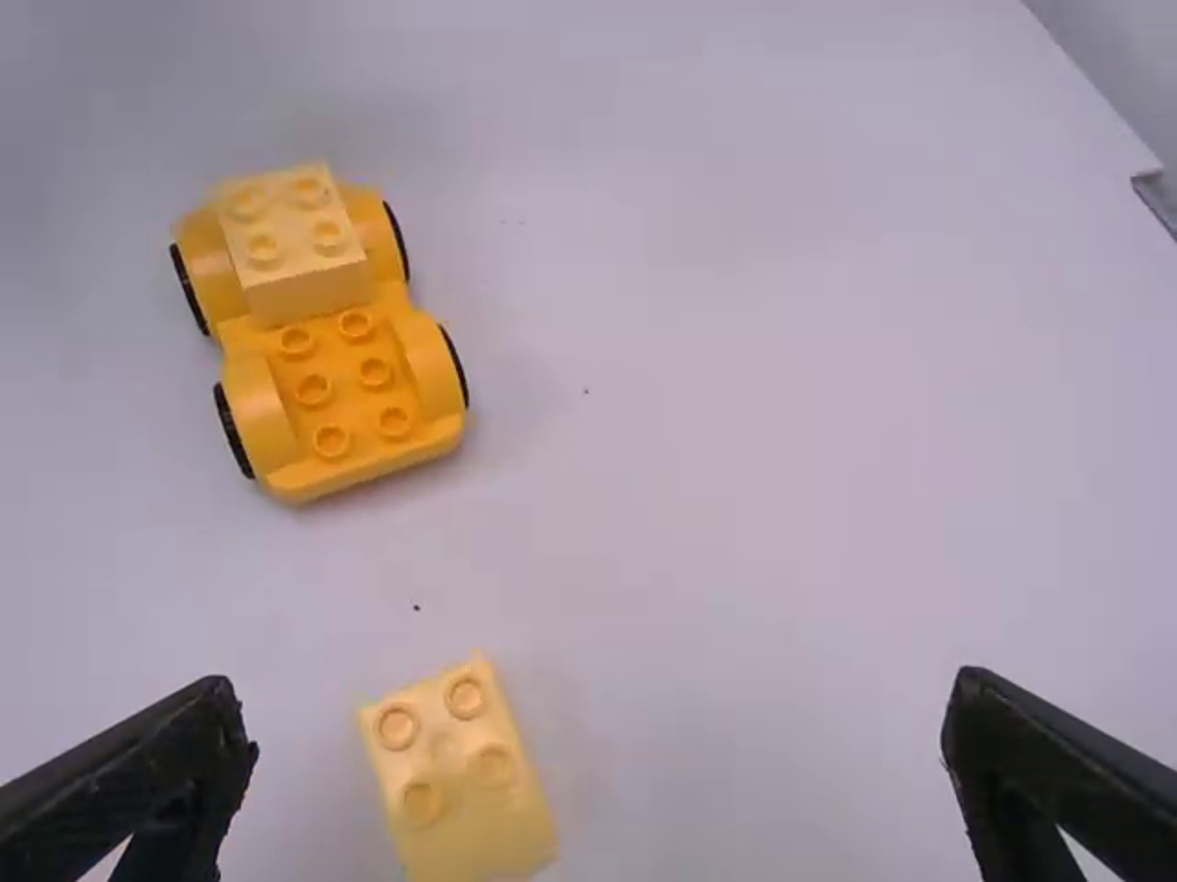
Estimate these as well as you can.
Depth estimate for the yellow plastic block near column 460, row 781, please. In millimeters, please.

153 millimeters.

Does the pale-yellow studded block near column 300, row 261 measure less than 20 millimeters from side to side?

No.

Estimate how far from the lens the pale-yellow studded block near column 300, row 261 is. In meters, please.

0.182 meters.

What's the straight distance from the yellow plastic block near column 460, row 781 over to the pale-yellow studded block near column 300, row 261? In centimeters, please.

13.0 centimeters.

